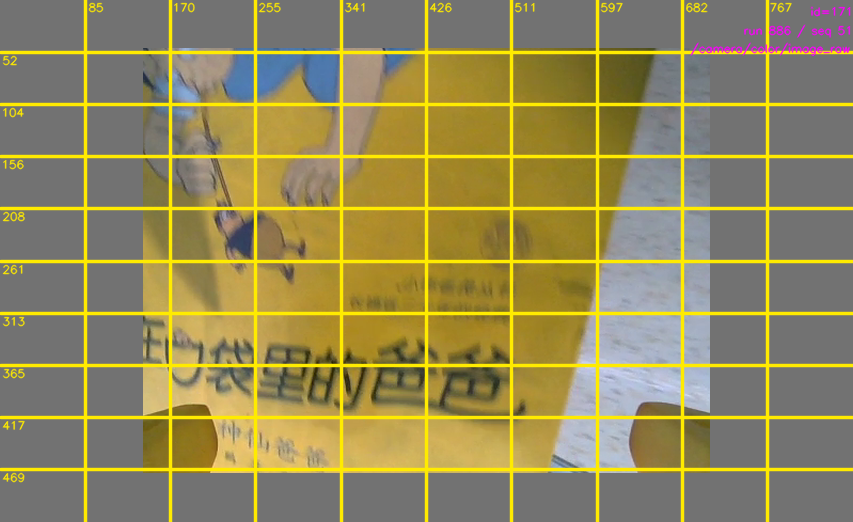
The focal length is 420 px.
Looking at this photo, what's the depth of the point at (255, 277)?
97 millimetres.
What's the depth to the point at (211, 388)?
108 millimetres.
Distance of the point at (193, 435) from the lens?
84 millimetres.
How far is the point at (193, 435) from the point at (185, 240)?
46 millimetres.
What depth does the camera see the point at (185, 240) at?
101 millimetres.
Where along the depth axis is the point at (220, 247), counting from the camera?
98 millimetres.
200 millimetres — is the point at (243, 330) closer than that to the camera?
Yep.
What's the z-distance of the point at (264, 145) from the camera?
92 millimetres.
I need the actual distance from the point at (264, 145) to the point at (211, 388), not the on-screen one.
65 millimetres.
